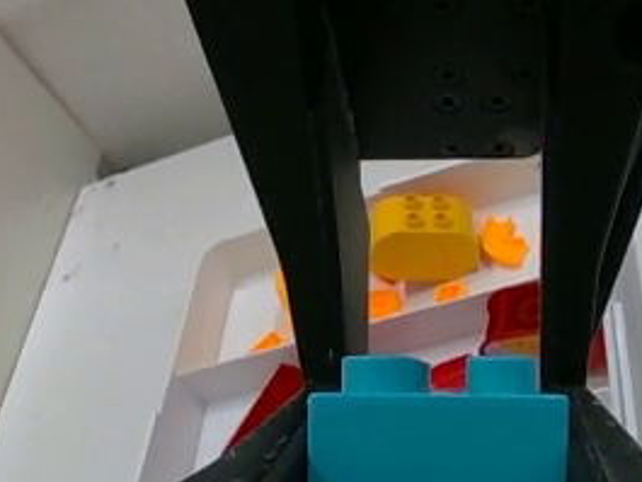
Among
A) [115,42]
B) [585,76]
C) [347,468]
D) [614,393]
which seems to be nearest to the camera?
[347,468]

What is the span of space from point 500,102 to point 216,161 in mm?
609

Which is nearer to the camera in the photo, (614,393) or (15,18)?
(614,393)

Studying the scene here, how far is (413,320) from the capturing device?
51.5cm

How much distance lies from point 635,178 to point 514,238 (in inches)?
15.24

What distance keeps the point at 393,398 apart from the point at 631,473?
1.23 inches

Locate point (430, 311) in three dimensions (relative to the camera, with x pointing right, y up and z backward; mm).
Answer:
(59, -38, -509)

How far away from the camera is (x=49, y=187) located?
2.668ft

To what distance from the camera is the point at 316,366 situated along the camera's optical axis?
0.155 meters

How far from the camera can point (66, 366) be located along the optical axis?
0.690 meters

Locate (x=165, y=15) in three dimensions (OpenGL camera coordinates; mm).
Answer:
(-119, 177, -791)

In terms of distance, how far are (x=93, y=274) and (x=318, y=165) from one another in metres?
0.629

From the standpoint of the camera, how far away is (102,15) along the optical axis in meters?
0.799

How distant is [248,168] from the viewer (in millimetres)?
152

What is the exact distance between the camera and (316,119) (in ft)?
0.489

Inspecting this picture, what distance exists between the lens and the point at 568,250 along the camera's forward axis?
5.72 inches

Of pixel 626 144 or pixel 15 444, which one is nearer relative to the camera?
pixel 626 144

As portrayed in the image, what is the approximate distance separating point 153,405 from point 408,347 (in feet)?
0.601

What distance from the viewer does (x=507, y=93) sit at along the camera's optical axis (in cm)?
18.2

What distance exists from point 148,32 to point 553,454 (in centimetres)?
73.6

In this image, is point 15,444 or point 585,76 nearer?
point 585,76

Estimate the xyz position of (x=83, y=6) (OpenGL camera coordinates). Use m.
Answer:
(-0.181, 0.183, -0.794)

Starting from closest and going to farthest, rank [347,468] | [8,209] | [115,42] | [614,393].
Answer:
1. [347,468]
2. [614,393]
3. [8,209]
4. [115,42]
